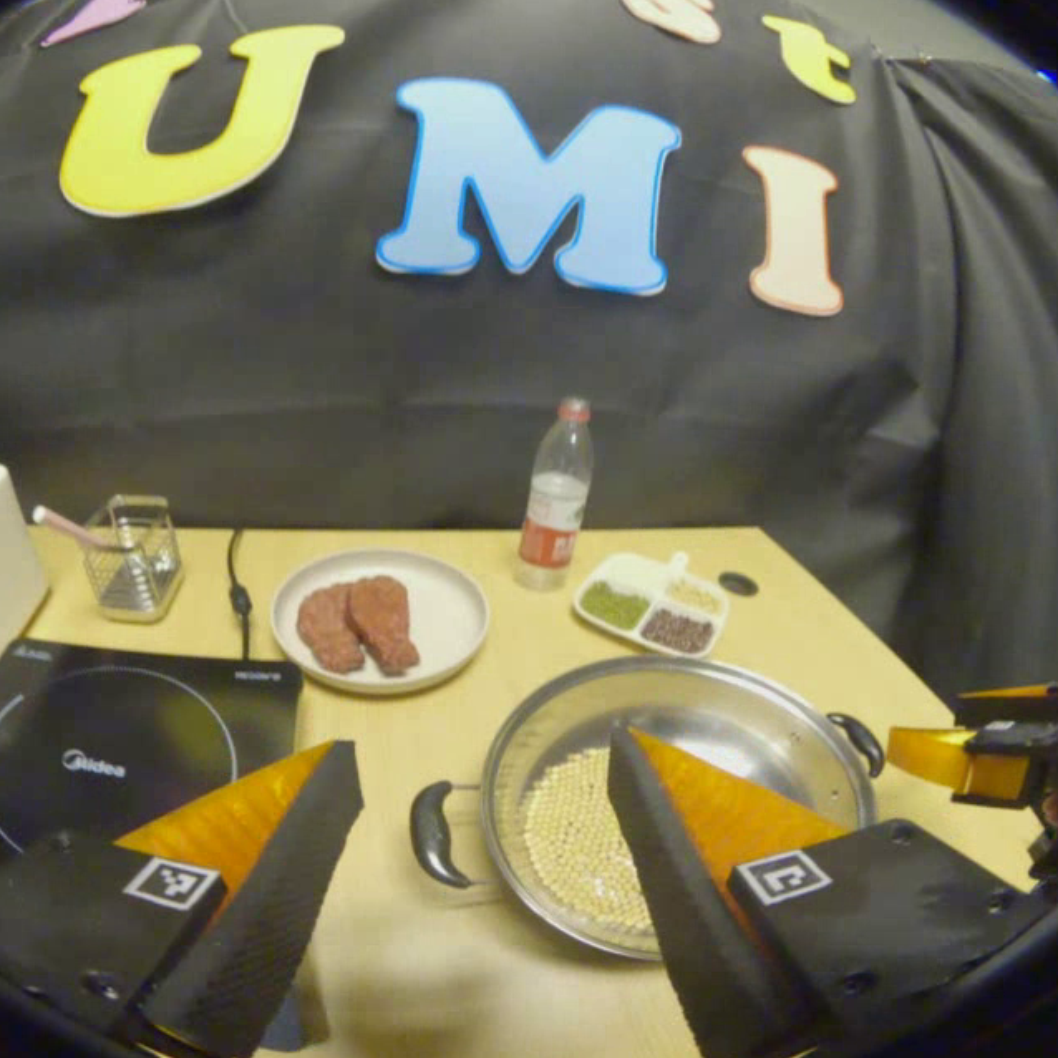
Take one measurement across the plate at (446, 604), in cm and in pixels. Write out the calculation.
Physical size ~ 21.4 cm
Opposite edges: (272, 621), (488, 621)
Size in pixels = 488 - 272 = 216 px
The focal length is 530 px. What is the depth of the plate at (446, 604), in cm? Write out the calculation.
Depth = focal length * physical size / size in pixels = 530 * 21.4 / 216 = 52.5 cm
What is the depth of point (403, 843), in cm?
29.4
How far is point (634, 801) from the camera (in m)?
0.110
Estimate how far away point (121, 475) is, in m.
0.570
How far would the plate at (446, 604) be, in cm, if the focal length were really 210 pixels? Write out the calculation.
Depth = focal length * physical size / size in pixels = 210 * 21.4 / 216 = 20.8 cm
